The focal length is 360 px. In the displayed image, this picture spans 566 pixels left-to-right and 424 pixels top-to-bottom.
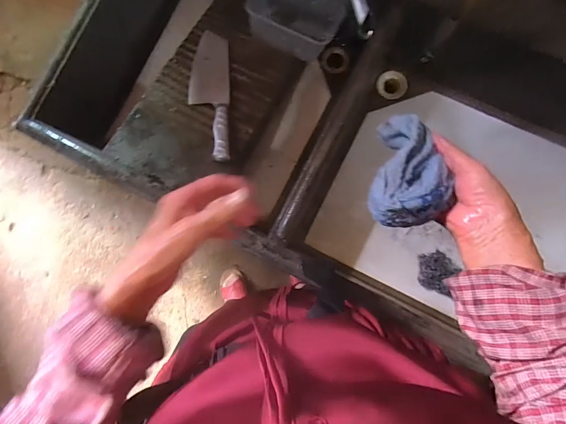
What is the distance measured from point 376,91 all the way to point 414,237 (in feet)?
0.974

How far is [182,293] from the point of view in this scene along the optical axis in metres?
1.210

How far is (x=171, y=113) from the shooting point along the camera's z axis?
0.585 metres

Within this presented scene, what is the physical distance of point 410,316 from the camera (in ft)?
1.771

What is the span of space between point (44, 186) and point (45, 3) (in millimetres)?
634

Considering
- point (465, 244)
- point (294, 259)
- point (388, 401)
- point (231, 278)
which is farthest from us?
point (231, 278)

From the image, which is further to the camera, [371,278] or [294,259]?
[371,278]

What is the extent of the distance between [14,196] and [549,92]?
158.6cm

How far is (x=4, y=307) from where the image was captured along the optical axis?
3.837 feet

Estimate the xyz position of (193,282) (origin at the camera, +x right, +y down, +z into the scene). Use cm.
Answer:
(-31.3, 24.3, 121.7)

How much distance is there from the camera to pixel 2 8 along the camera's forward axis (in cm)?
116.8

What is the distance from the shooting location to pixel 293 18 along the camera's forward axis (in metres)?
0.661

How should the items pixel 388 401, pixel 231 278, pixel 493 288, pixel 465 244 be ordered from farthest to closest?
pixel 231 278
pixel 465 244
pixel 493 288
pixel 388 401

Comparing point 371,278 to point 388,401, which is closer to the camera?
point 388,401

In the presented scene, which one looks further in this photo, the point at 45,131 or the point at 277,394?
the point at 45,131

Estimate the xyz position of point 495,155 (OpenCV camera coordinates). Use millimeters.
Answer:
(388, -106, 705)

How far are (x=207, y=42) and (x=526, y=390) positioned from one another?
644 millimetres

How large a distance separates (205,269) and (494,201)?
3.323 ft

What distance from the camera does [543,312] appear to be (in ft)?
1.013

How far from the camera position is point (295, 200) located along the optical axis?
0.569 m

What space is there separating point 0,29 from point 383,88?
1.333 meters

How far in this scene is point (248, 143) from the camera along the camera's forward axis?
610 millimetres

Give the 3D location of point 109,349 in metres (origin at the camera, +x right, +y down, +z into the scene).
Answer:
(-0.132, 0.104, 0.261)
